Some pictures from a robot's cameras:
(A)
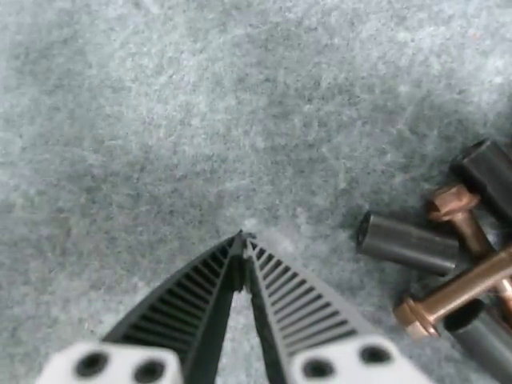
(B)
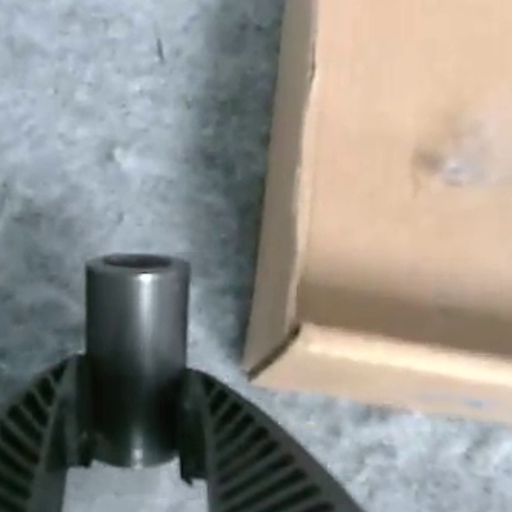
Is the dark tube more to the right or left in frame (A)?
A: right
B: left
A
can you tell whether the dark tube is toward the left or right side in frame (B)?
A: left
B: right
A
